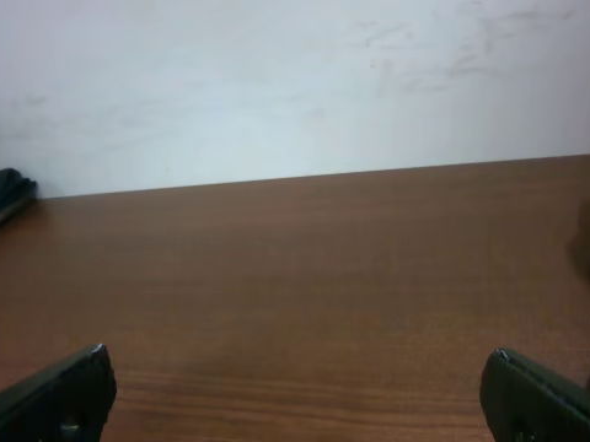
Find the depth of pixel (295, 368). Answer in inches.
12.1 inches

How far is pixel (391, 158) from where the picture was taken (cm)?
59.6 centimeters

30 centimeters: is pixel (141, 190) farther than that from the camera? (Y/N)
Y

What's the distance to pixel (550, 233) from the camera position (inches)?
15.9 inches

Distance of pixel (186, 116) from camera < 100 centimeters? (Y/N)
Y

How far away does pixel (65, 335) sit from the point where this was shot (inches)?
15.2 inches

